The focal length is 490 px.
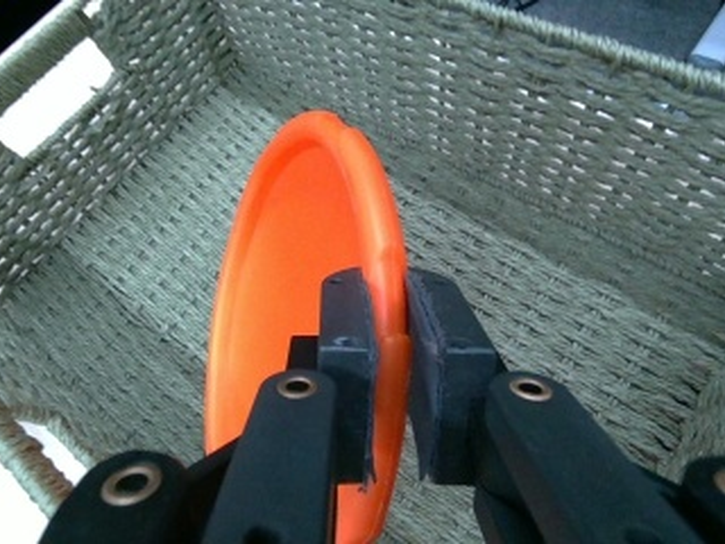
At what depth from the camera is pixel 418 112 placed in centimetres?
30.0

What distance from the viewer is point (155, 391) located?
0.286 m

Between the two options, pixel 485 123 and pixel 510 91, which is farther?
pixel 485 123

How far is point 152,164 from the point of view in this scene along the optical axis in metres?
0.355

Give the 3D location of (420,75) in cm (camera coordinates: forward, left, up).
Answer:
(27.4, -3.2, 10.9)

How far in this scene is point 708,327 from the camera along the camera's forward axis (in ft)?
0.864

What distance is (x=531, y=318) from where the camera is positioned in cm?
27.6

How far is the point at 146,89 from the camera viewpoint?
328 millimetres

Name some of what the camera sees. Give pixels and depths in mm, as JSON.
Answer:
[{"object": "orange plate", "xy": [291, 273], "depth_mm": 208}]

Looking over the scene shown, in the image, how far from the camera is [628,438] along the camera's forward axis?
247 mm

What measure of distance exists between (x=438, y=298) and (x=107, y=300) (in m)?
0.288

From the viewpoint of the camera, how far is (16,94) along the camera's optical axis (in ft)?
0.860

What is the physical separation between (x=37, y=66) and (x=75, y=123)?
0.041 meters

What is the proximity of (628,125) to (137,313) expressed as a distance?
0.290 meters

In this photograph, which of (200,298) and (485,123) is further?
(200,298)

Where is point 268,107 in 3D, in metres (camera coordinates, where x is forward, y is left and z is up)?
(0.363, 0.070, 0.122)

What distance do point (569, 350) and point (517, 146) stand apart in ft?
0.370
